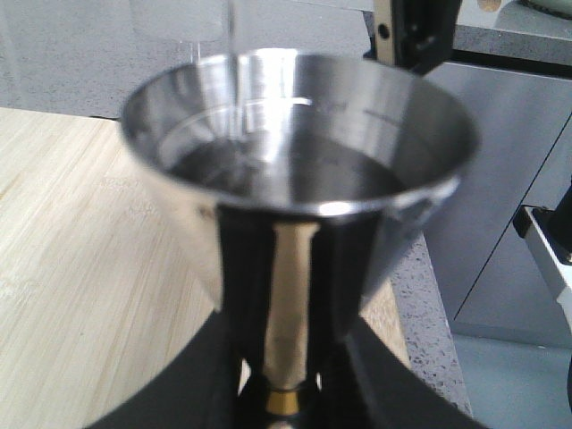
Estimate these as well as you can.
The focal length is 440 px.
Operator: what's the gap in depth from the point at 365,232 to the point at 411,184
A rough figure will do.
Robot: 4 cm
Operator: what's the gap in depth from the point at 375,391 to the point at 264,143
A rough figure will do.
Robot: 3 cm
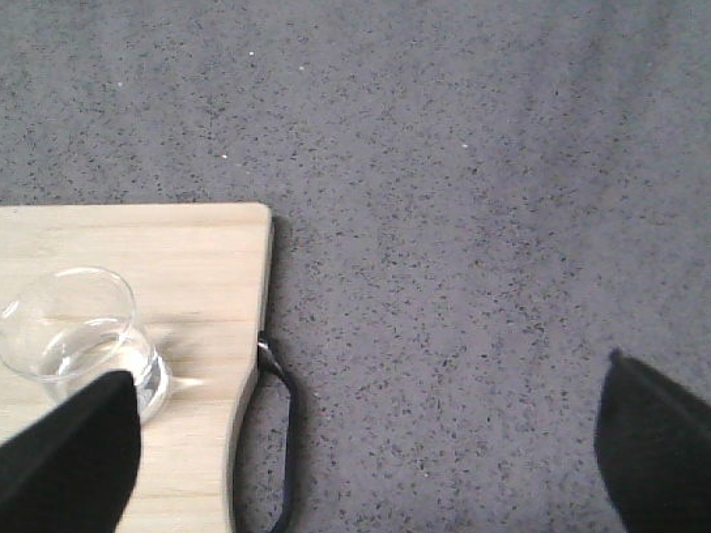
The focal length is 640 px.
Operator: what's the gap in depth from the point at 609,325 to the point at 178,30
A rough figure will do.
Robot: 17 cm
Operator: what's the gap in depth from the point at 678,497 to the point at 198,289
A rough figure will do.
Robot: 24 cm
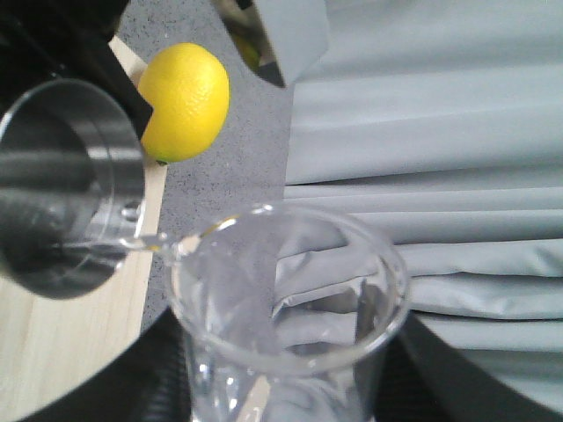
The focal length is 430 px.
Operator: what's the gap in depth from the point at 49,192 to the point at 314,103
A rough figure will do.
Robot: 63 cm
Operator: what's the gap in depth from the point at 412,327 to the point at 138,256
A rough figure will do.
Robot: 23 cm
